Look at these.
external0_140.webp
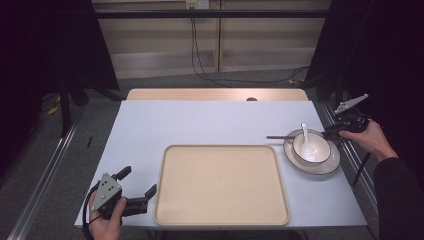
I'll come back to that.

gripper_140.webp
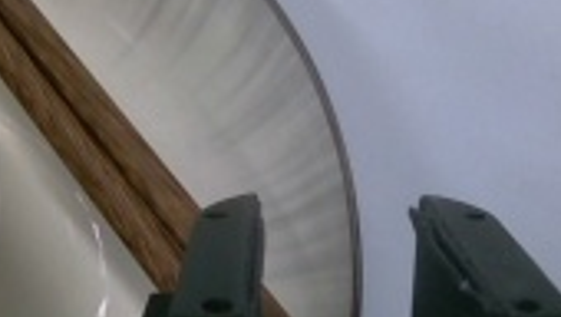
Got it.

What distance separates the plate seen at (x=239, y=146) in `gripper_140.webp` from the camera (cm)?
14.9

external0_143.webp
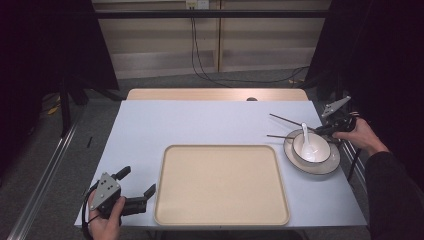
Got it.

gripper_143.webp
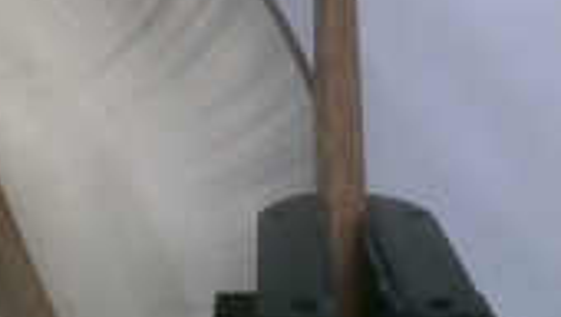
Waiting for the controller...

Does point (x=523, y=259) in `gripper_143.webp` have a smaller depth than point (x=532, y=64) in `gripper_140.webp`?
Yep.

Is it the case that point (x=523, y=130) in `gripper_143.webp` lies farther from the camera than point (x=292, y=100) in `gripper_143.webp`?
Yep.

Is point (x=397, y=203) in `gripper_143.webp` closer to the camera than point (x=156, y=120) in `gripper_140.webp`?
Yep.

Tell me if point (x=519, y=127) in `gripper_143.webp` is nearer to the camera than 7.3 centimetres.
Nope.

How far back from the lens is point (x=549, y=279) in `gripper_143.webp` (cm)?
14.5

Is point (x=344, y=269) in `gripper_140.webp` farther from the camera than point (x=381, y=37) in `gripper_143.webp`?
Nope.

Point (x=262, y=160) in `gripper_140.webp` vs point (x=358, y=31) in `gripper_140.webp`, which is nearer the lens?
point (x=262, y=160) in `gripper_140.webp`

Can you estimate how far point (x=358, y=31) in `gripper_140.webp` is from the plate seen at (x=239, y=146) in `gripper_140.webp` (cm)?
4.5

